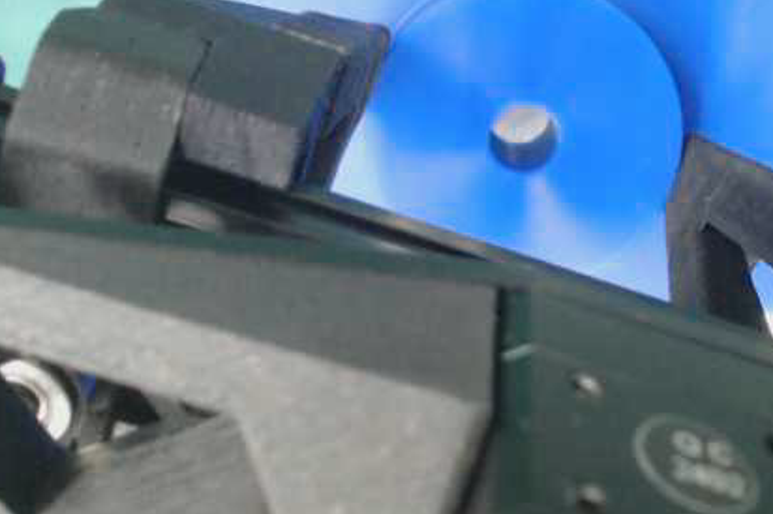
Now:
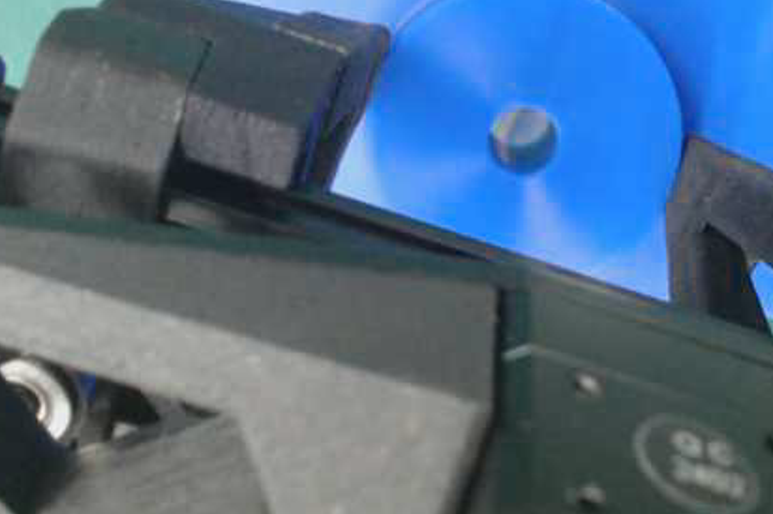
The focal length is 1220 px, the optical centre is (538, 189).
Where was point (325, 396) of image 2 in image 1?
moved
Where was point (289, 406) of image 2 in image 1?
moved
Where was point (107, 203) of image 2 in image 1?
moved
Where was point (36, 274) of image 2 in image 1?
moved
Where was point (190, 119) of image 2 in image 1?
moved
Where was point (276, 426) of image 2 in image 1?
moved
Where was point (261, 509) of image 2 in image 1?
moved
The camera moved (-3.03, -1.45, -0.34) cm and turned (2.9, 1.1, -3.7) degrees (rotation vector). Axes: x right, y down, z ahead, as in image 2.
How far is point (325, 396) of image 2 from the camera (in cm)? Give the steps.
In image 1: it moved, so can't triangulate
Estimated depth ~ 9.2 cm
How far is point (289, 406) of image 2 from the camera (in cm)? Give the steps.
In image 1: it moved, so can't triangulate
Estimated depth ~ 9.2 cm
